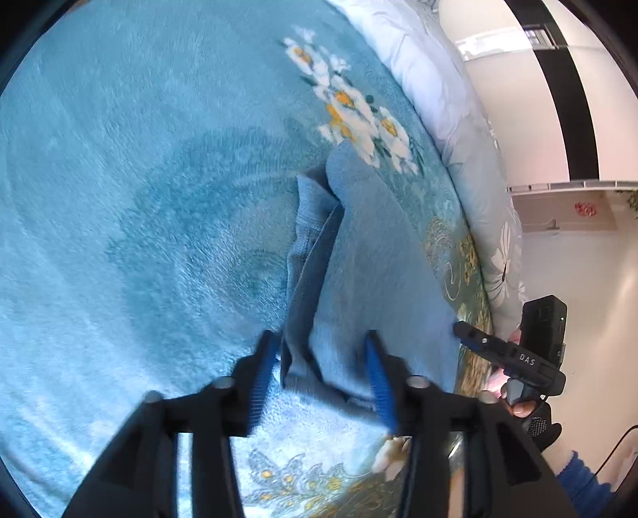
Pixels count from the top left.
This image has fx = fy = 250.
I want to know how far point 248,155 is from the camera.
Roughly 5.5 inches
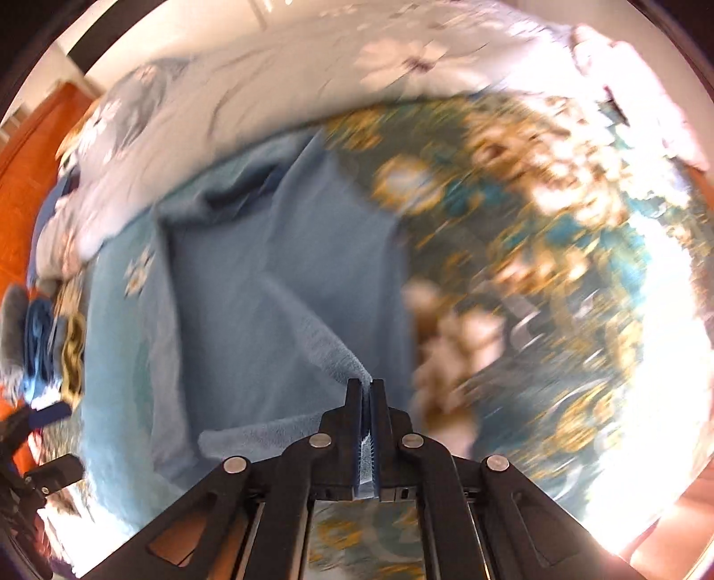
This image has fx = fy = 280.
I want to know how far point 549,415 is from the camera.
Roughly 7.4 inches
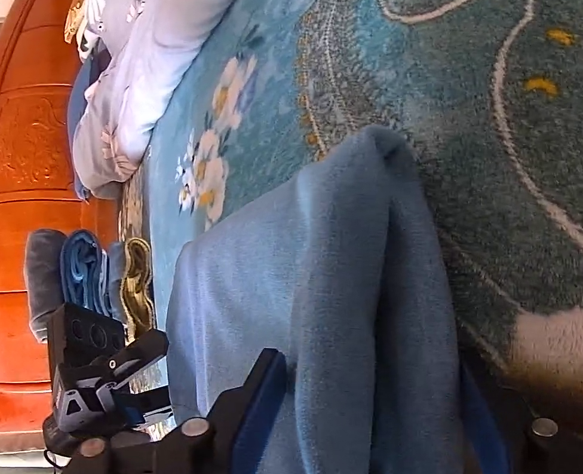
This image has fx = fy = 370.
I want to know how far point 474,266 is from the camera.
Roughly 4.4 inches
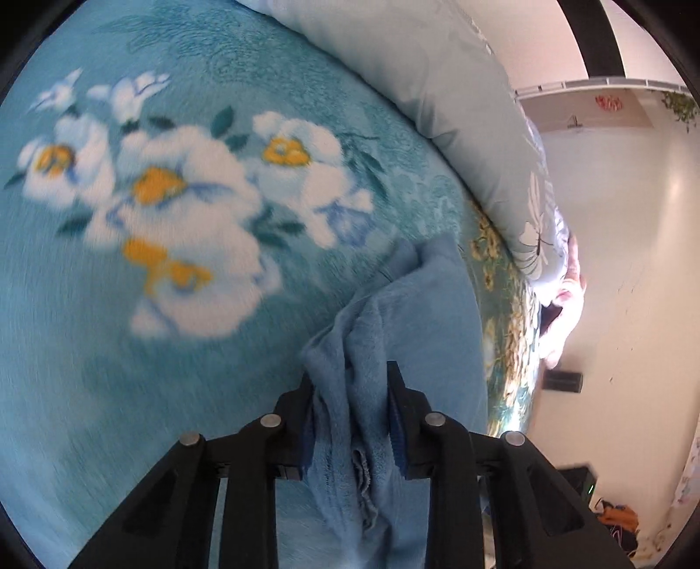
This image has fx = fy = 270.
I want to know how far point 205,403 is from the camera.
Roughly 4.1 inches
